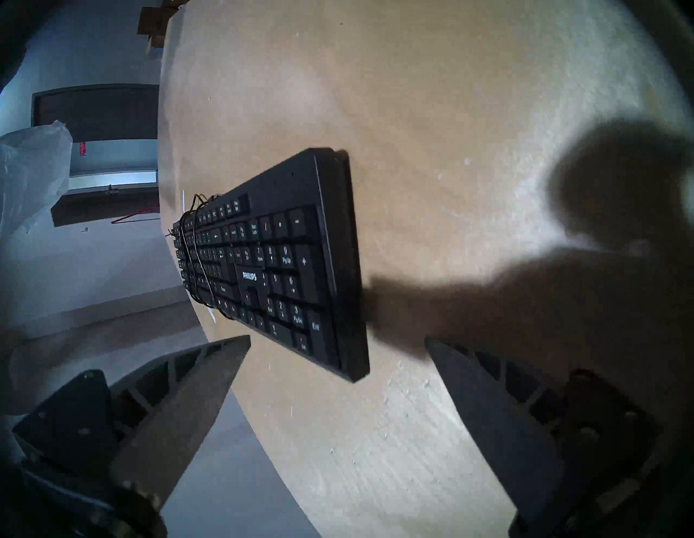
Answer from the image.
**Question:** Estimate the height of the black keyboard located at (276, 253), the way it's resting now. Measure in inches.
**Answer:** 1 inch.

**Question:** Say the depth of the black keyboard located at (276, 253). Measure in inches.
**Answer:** 7 inches.

